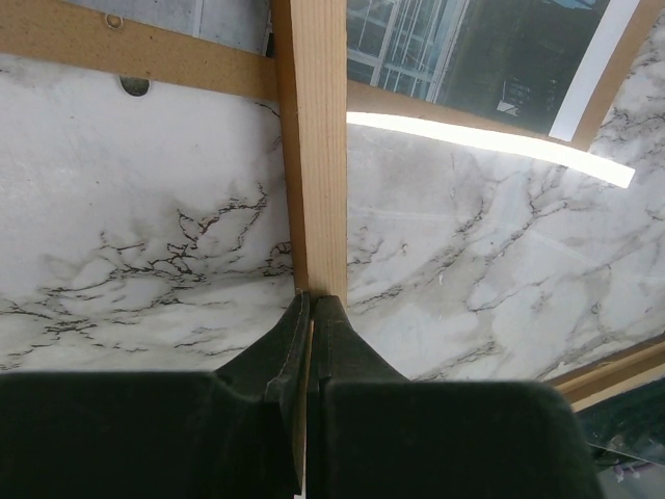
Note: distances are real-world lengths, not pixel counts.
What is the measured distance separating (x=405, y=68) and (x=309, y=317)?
0.293ft

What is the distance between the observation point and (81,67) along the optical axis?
0.348ft

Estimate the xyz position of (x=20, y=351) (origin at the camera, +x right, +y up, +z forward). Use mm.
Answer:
(-109, -34, 139)

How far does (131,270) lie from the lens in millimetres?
140

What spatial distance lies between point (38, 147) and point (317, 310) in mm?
91

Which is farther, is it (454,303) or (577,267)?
(577,267)

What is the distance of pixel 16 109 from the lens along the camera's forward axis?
106 mm

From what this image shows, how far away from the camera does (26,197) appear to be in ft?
0.384

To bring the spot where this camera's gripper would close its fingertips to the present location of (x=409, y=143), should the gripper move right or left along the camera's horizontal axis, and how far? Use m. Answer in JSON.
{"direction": "right", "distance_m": 0.035}

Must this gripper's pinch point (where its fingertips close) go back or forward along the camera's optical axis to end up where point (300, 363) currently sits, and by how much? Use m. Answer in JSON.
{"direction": "back", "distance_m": 0.062}

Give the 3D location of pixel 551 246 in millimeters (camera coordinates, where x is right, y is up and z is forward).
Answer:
(119, 4, 222)

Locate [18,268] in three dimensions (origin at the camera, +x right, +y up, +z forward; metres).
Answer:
(-0.099, -0.004, 0.126)

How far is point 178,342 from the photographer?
0.532 feet

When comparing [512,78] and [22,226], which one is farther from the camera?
[512,78]

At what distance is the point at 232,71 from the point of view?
0.120 meters

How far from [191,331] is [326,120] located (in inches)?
3.87

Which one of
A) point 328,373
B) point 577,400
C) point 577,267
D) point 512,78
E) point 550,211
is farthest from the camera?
point 577,400

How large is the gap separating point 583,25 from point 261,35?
0.125 m

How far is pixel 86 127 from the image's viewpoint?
0.114 meters

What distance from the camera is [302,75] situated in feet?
0.366

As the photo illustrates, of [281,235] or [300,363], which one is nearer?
[300,363]

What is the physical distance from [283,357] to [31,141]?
0.305 feet

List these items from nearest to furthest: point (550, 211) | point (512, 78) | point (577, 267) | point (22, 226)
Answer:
1. point (22, 226)
2. point (512, 78)
3. point (550, 211)
4. point (577, 267)

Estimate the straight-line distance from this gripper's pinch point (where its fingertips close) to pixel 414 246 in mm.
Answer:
59

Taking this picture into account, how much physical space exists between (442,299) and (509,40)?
0.120 meters

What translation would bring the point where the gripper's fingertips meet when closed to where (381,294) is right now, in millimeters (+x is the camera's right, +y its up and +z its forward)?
(28, 0, 42)

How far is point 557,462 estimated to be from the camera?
0.099 feet
